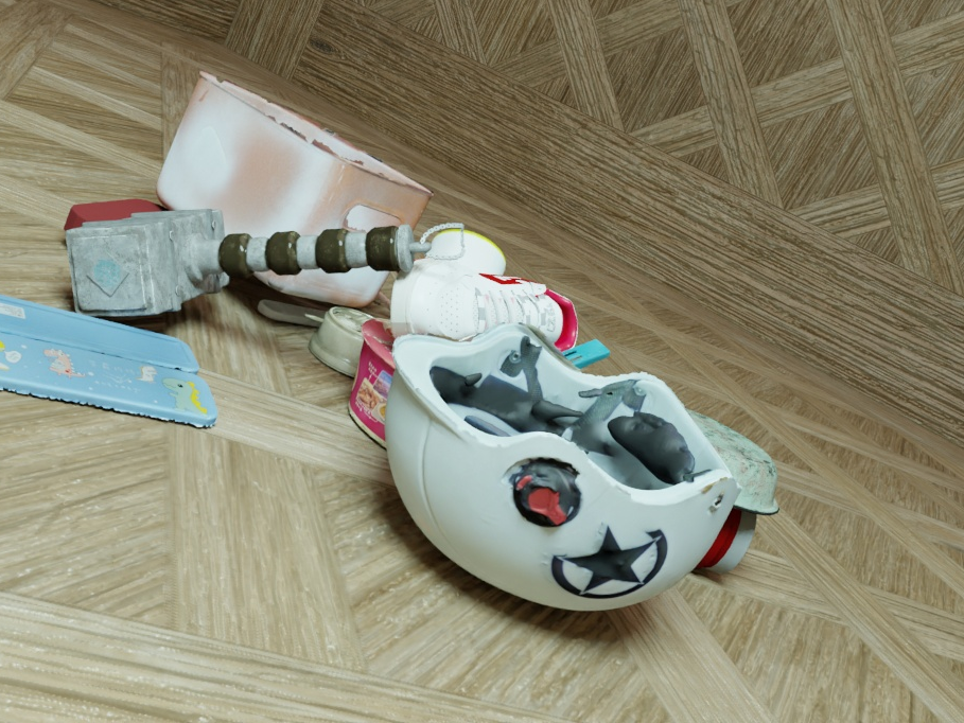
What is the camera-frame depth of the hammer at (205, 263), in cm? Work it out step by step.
Edge pixels: (74, 301), (431, 243)
Real span across the line of sight ≈ 31.5 cm
Span in the image = sqrt((431 - 74)^2 + (301 - 243)^2) = 362 px
Focal length ≈ 970 px
Distance from the camera = focal length * real span / span in the image = 970 * 31.5 / 362 = 84.4 cm
